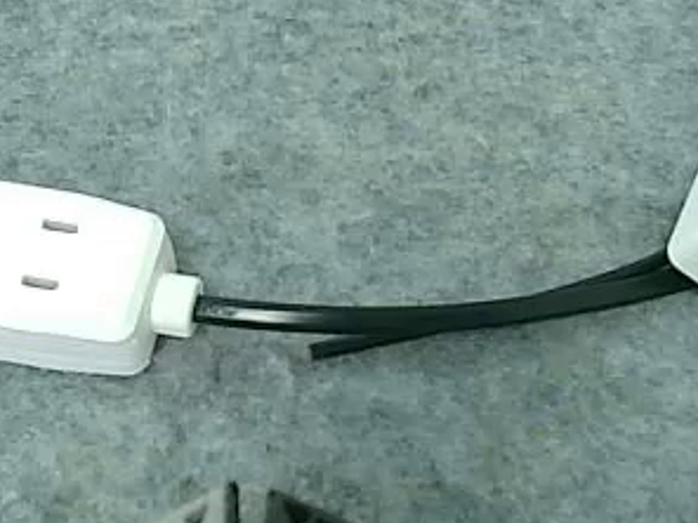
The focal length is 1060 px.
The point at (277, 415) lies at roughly 0.20 meters from the camera.
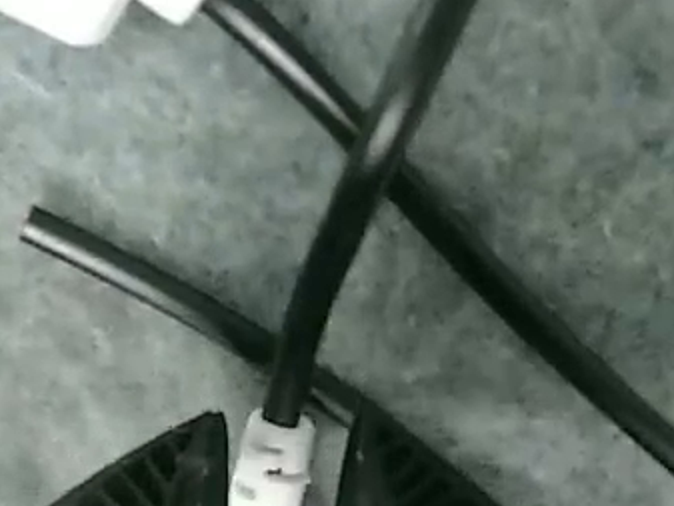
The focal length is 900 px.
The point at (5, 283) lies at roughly 0.13 meters from the camera.
